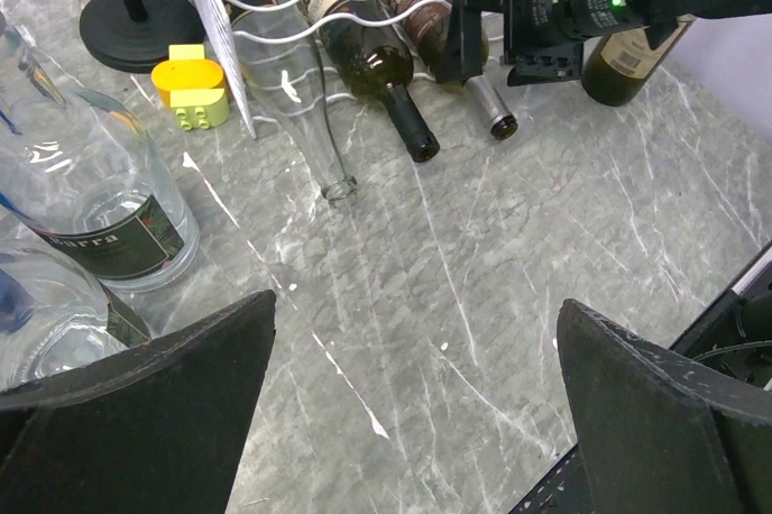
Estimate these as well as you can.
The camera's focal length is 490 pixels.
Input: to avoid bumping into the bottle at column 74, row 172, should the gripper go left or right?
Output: right
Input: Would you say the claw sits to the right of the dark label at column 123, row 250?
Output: yes
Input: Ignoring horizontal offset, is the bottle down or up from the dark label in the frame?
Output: up
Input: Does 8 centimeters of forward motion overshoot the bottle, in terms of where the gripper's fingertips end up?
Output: no
